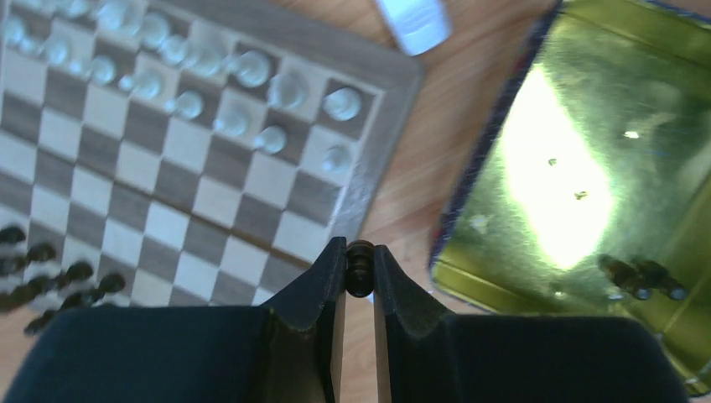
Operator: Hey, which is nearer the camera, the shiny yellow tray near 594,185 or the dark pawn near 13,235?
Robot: the shiny yellow tray
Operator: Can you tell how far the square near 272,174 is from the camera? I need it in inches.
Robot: 9.2 inches
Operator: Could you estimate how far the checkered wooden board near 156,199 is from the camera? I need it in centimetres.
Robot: 25.2 centimetres
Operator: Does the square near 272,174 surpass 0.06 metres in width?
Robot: nope
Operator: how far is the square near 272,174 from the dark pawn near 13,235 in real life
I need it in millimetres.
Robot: 214 millimetres
